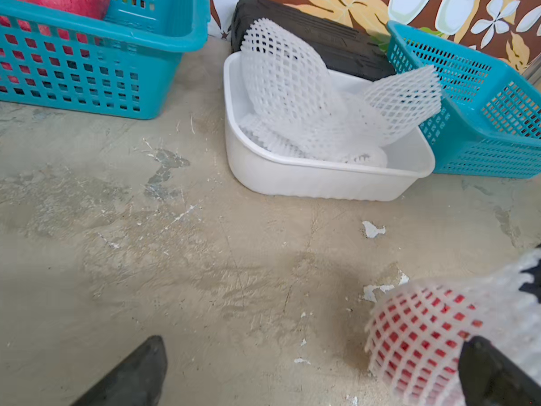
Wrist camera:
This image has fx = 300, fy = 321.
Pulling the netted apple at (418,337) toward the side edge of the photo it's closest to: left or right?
right

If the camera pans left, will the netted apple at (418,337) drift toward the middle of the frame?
no

